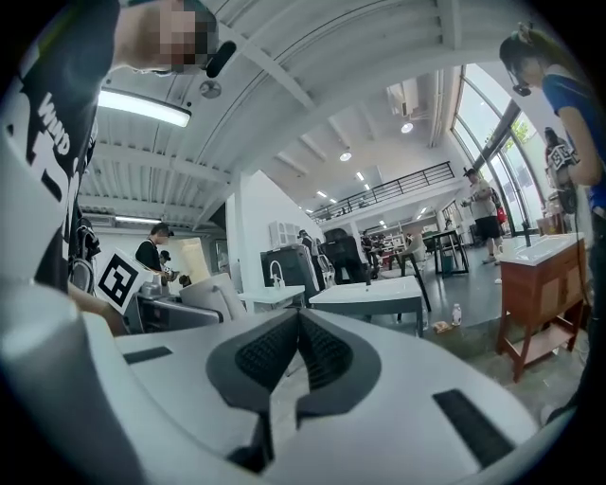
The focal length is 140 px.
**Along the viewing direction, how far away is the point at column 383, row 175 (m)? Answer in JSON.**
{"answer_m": 5.97}

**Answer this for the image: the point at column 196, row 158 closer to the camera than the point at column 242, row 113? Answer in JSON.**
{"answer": false}

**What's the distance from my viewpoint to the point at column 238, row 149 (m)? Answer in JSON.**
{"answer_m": 1.90}

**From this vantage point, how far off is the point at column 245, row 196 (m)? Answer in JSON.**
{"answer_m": 2.08}

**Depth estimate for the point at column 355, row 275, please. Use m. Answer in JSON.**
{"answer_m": 1.67}

